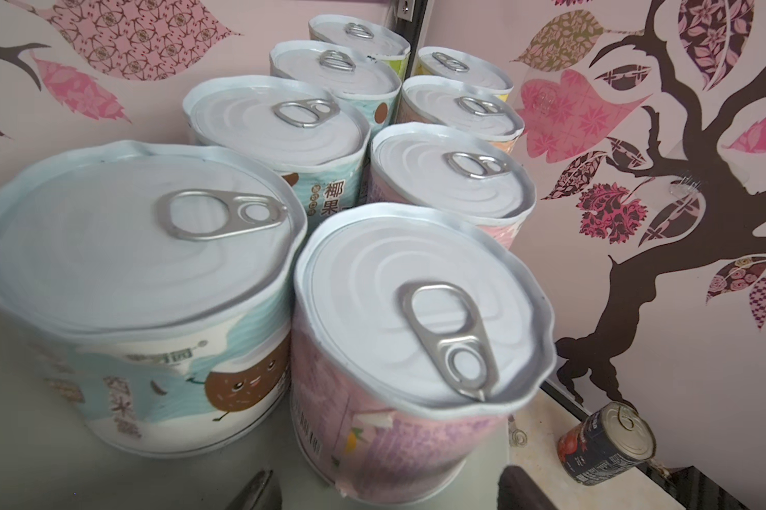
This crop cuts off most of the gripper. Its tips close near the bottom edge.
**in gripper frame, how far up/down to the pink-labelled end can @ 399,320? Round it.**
For the arm to point straight at the pink-labelled end can @ 399,320, its up/down shift in the gripper's frame is 4 centimeters up.

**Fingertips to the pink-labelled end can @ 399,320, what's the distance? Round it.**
The distance from the fingertips to the pink-labelled end can @ 399,320 is 5 centimeters.

